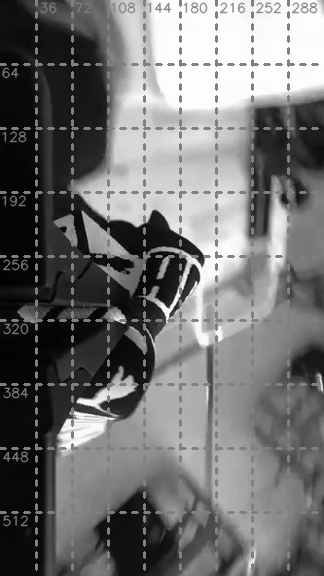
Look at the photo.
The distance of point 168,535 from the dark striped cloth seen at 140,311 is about 2.83m.
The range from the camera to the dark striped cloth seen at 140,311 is 0.10m.
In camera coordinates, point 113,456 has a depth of 2.19m.
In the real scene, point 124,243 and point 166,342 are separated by 2.02m, point to point.
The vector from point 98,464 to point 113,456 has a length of 0.13m.
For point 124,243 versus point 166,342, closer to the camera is point 124,243.
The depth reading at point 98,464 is 2.12m.
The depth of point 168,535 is 2.26m.
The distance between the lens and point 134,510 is 2.41m.
